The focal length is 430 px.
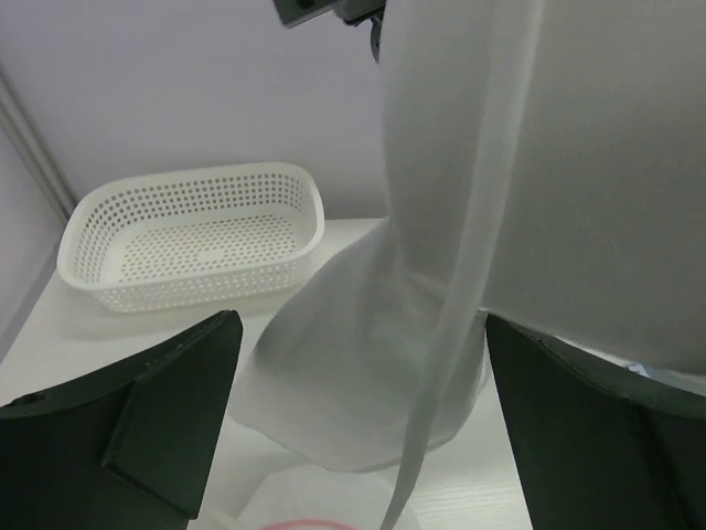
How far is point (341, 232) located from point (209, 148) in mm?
256

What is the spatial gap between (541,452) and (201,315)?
1.870 ft

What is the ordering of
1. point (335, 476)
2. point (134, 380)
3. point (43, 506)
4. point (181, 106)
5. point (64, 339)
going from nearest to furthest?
point (43, 506) < point (134, 380) < point (335, 476) < point (64, 339) < point (181, 106)

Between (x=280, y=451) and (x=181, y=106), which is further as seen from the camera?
(x=181, y=106)

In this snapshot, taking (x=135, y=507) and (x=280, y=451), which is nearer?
(x=135, y=507)

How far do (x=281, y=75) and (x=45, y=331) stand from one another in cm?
48.7

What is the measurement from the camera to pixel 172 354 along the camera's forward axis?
101mm

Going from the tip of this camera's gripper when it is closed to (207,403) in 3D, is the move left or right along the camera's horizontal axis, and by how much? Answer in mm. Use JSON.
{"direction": "left", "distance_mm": 43}

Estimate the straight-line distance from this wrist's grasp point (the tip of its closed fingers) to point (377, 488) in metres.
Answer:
0.373

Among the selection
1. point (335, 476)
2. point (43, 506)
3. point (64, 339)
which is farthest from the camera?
point (64, 339)

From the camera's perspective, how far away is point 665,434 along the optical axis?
6.0 centimetres

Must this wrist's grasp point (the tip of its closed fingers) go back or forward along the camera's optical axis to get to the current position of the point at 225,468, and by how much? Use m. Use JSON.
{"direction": "forward", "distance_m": 0.315}

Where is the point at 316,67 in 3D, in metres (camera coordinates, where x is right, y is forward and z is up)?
(-0.062, 0.626, 0.288)

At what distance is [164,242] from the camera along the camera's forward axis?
2.300 feet

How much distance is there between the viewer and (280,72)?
0.626 metres

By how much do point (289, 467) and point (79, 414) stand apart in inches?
17.57

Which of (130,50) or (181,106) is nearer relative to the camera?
(130,50)

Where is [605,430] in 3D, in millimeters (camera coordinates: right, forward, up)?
(44, 76, -29)

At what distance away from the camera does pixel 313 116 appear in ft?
2.227

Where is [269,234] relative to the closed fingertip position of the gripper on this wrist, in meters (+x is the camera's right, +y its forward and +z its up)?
(-0.146, 0.555, 0.070)

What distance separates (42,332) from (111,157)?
0.293m

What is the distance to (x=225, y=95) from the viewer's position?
64.3 centimetres

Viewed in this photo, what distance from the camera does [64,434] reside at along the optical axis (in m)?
0.063

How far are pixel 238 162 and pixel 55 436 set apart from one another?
0.711 meters

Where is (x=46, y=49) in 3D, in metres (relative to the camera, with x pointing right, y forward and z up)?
(-0.421, 0.575, 0.292)

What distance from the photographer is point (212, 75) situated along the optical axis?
0.621 meters

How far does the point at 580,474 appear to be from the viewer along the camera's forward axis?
0.084 meters
